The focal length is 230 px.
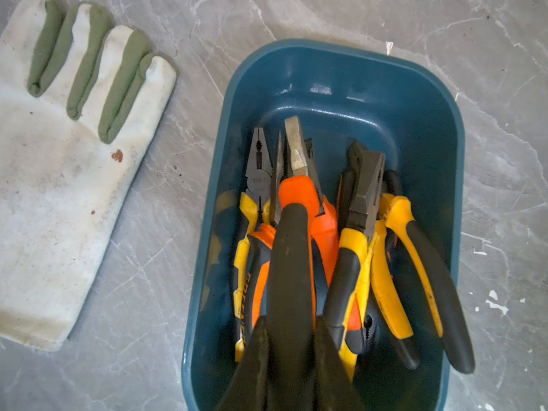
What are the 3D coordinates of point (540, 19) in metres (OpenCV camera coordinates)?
(0.288, -0.188, 0.225)

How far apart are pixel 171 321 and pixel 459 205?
0.235 metres

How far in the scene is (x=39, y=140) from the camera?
0.196m

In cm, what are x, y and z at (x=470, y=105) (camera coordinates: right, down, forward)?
(19.8, -9.4, 21.8)

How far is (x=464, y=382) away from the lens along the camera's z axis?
20.6 centimetres

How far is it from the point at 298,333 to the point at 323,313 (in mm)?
58

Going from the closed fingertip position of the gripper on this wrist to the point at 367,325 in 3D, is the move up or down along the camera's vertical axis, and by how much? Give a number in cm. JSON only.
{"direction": "down", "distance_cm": 4.6}

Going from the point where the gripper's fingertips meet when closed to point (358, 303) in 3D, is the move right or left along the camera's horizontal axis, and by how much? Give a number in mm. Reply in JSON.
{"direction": "right", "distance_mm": 49}

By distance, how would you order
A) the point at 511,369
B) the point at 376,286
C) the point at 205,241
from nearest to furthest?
1. the point at 205,241
2. the point at 376,286
3. the point at 511,369

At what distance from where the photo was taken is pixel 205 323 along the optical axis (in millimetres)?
152

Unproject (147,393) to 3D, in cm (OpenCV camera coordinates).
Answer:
(-10.3, 14.4, 19.9)

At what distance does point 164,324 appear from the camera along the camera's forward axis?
201 mm

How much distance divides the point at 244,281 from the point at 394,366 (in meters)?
0.131

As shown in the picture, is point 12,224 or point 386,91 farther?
point 12,224

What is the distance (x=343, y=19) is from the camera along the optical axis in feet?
0.715

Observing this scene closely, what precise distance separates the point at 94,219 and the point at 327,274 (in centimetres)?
18.9

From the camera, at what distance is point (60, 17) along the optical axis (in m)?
0.202

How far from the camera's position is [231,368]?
7.18 inches

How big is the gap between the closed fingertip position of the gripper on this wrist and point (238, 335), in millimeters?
103

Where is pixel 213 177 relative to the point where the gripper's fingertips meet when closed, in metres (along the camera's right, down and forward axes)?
(-0.042, -0.064, 0.045)

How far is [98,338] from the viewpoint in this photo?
20.0 cm

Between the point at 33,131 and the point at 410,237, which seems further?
the point at 33,131

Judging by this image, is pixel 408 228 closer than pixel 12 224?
Yes

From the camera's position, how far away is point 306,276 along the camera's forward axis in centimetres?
8.9

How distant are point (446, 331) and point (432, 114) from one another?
13.7cm

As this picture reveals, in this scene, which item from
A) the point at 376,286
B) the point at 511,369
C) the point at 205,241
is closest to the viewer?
the point at 205,241

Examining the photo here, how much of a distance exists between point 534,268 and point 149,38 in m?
0.418
